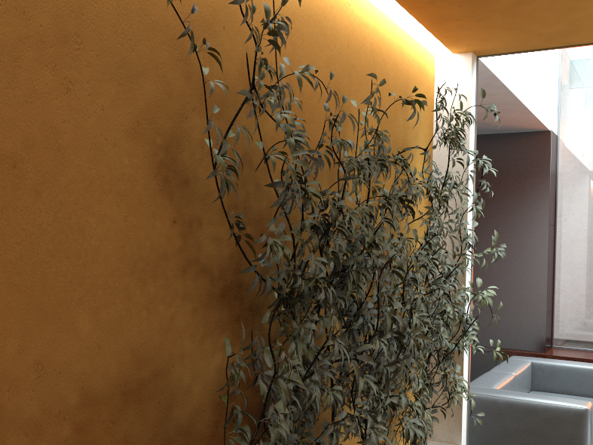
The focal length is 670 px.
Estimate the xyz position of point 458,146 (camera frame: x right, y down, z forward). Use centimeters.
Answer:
(93, -43, 384)

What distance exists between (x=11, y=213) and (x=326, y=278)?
1.26 metres

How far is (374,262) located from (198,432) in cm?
97

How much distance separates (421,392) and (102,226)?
7.03 ft

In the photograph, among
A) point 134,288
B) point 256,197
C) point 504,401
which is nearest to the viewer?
point 134,288

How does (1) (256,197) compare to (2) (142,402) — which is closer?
(2) (142,402)

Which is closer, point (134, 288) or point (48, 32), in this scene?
point (48, 32)

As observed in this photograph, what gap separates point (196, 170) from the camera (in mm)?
2312

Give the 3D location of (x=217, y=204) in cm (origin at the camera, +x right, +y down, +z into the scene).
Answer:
(-29, -6, 242)

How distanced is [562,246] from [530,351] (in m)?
1.27

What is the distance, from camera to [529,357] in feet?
20.9

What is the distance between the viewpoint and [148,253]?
2.10 meters

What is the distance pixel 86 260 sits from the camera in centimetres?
188

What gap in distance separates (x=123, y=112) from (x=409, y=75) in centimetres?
251

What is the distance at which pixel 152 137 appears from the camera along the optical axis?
212cm

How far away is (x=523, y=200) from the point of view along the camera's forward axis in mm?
7315

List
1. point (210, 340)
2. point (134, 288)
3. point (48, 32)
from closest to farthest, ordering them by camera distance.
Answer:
point (48, 32)
point (134, 288)
point (210, 340)

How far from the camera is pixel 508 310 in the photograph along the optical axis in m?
7.34

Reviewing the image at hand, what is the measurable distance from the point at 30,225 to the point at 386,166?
1.66 metres

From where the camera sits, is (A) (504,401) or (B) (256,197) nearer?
(B) (256,197)

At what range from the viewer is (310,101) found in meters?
3.03

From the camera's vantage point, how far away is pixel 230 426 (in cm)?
249

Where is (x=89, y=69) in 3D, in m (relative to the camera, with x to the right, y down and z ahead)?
(-0.58, -0.43, 1.89)
